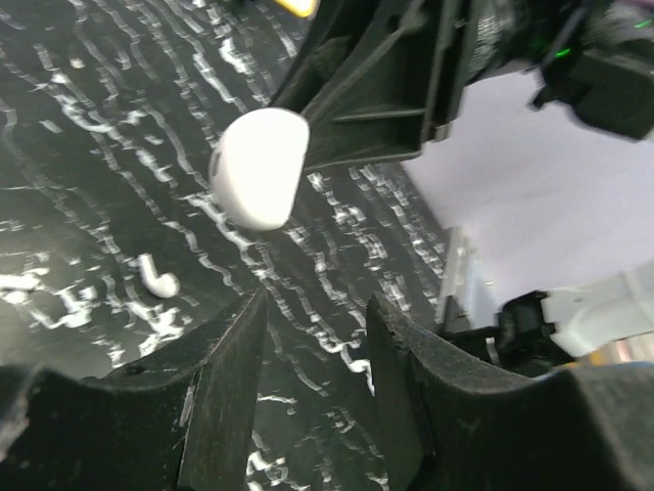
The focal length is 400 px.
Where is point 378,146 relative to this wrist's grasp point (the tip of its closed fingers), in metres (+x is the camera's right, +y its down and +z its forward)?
(0.032, -0.071, 0.058)

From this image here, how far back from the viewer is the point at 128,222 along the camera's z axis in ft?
0.860

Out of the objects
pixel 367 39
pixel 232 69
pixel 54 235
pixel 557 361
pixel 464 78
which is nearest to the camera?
pixel 367 39

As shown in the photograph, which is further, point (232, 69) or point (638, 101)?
point (232, 69)

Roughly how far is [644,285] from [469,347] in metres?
0.200

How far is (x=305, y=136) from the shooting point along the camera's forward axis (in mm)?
162

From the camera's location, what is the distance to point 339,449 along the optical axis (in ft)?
1.095

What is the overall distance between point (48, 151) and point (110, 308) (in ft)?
0.335

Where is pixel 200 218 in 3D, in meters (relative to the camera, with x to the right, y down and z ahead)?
(-0.092, -0.023, 0.309)

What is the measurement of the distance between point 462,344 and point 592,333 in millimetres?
151

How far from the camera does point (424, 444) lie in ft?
0.211

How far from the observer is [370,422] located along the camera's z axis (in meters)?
0.376

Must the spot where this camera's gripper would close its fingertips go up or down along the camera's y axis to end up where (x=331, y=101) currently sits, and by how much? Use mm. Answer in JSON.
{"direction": "up", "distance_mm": 83}

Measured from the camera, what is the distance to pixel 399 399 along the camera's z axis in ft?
0.278

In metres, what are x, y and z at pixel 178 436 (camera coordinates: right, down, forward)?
(-0.022, 0.029, 0.061)

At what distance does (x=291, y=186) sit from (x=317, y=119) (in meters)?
0.037

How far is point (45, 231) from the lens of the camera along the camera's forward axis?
22.2 cm

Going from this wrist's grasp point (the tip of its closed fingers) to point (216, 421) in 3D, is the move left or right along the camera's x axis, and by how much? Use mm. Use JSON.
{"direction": "left", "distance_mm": 19}

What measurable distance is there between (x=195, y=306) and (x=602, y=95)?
0.285 metres

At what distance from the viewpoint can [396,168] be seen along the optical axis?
64.3cm

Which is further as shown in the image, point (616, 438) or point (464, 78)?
point (464, 78)

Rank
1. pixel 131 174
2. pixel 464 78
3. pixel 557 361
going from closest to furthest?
pixel 464 78 < pixel 131 174 < pixel 557 361

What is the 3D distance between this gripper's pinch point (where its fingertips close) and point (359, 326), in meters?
0.277

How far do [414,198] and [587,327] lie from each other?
0.314m

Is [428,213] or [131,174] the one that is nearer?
[131,174]

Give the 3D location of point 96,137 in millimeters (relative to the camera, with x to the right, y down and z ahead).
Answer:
(-149, -74, 266)

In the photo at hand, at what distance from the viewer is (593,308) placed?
415mm
